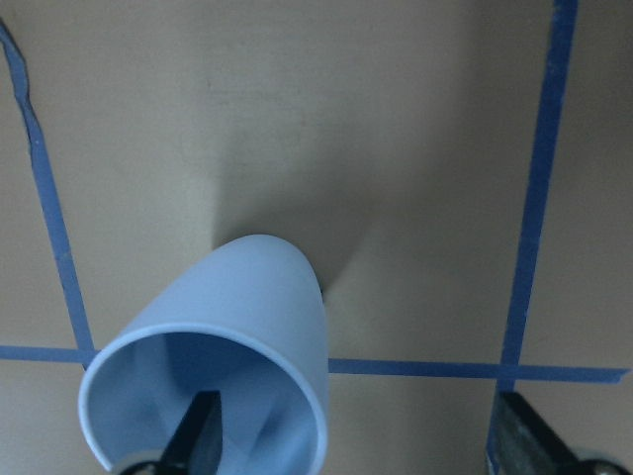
Is the spot at x=476, y=57 located more distant from the camera compared to the spot at x=6, y=172? Return a boolean.
false
Distance between the spot at x=370, y=435 and the spot at x=397, y=145 please
Reply in plain English.
Straight-line distance, the spot at x=370, y=435 to the spot at x=397, y=145: 17.5 cm.
distance from the spot at x=6, y=172 to the spot at x=476, y=57? Reply in plain English.
The distance separating the spot at x=6, y=172 and the spot at x=476, y=57 is roughly 23.0 cm.
Which sits in front relative to the camera, the spot at x=498, y=458 or the spot at x=540, y=170? Reply in plain English.
When the spot at x=498, y=458 and the spot at x=540, y=170 are compared by distance to the camera, the closer is the spot at x=498, y=458.
Tell me the distance between the camera and the spot at x=370, y=435. Reply in plain English.
The distance from the camera to the spot at x=370, y=435 is 27.6 cm.
